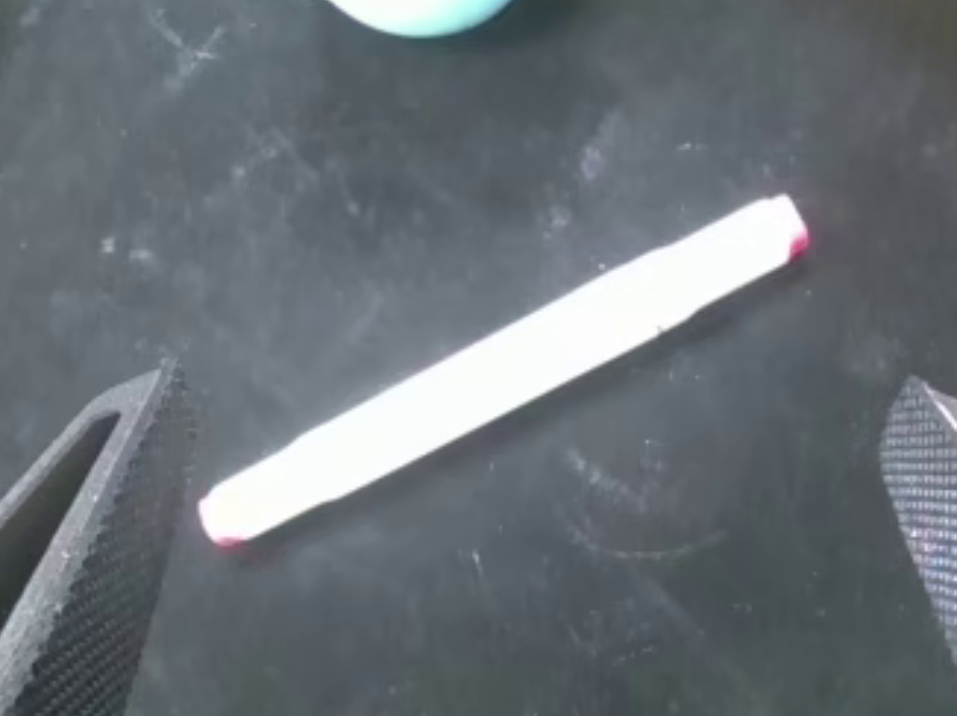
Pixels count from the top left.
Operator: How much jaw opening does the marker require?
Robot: 1.8 centimetres
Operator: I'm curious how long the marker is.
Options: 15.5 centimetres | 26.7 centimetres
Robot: 15.5 centimetres
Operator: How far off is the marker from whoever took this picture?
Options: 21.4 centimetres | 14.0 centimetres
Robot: 21.4 centimetres
